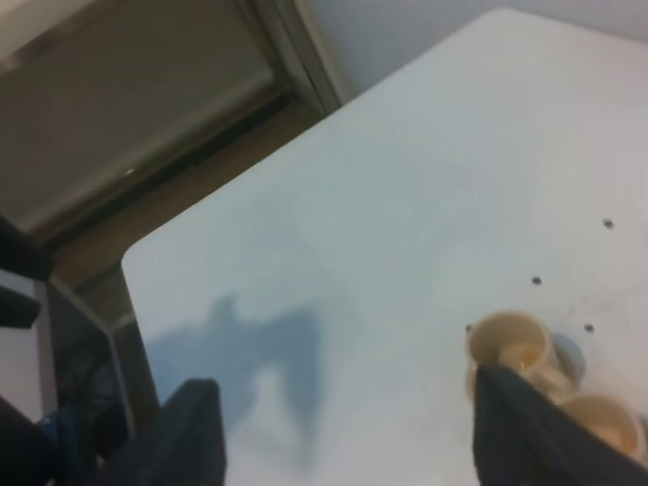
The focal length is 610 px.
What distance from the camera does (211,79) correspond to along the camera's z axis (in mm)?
2189

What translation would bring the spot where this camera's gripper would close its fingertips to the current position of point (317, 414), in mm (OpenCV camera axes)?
(-9, 99, 348)

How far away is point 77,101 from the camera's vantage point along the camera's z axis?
2.016 m

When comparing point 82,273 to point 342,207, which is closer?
point 342,207

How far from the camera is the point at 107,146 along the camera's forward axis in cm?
215.2

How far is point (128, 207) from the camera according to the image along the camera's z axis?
231.3 centimetres

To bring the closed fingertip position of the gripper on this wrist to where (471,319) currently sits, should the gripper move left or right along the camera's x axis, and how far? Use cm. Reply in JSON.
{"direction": "right", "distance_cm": 10.9}

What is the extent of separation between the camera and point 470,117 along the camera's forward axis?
0.658 meters

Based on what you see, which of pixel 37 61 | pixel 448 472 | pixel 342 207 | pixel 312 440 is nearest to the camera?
pixel 448 472

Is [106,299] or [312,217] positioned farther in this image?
[106,299]

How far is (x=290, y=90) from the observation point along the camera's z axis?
2.341 metres

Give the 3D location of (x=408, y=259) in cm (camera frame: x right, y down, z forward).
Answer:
(7.3, 1.4, 54.5)

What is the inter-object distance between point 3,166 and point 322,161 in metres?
1.693

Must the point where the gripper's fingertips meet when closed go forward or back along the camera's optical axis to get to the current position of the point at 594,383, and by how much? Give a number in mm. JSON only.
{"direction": "forward", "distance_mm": 283}

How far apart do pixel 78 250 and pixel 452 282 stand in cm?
199.9

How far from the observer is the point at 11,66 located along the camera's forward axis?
1871mm

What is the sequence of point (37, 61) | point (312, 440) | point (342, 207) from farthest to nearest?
point (37, 61)
point (342, 207)
point (312, 440)

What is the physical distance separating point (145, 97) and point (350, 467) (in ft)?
6.282

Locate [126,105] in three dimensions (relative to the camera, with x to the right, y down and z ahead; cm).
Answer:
(-67.6, -46.7, 210.0)

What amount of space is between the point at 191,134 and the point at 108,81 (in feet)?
1.137

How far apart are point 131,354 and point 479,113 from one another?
1387 millimetres

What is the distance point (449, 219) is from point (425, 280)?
7.3 cm

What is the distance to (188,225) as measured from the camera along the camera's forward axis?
709 mm

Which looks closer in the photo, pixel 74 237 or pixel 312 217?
pixel 312 217

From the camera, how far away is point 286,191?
26.98 inches

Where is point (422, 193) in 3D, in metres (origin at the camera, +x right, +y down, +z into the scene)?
(0.094, -0.049, 0.599)

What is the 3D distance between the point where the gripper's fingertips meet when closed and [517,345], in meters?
0.334
